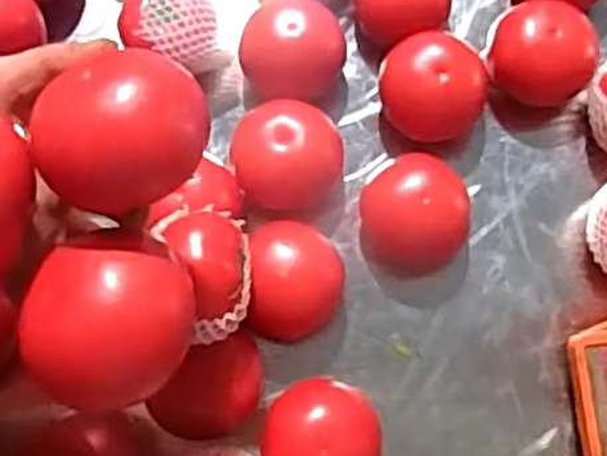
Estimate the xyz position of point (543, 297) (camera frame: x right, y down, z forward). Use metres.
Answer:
(0.151, 0.042, 0.520)

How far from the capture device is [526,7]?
52.5 centimetres

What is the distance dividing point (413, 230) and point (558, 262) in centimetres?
10.3

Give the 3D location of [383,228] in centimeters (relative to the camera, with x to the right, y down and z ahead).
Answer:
(4.8, -0.1, 50.0)

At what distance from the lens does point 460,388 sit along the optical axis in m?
0.503

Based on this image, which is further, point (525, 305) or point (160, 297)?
point (525, 305)

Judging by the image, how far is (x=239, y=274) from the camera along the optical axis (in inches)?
17.11

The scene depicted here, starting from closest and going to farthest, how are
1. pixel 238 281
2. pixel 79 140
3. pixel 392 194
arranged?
1. pixel 79 140
2. pixel 238 281
3. pixel 392 194

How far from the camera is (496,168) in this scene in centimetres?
53.6

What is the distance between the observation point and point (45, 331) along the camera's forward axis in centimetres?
31.4

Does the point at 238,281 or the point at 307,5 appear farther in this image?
the point at 307,5

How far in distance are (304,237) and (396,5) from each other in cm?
17.6

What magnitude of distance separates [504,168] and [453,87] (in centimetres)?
7.2

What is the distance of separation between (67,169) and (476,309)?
29.0 centimetres

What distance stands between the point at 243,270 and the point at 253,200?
8.6 cm

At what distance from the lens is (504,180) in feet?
1.754

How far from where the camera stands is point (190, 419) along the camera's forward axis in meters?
0.467

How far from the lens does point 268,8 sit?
51.5cm

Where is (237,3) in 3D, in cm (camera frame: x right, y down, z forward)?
(-5.3, -17.9, 63.6)

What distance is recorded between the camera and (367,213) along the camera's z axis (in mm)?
505

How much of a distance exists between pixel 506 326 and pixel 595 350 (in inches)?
2.25

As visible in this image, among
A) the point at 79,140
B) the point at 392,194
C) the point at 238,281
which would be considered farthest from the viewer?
the point at 392,194
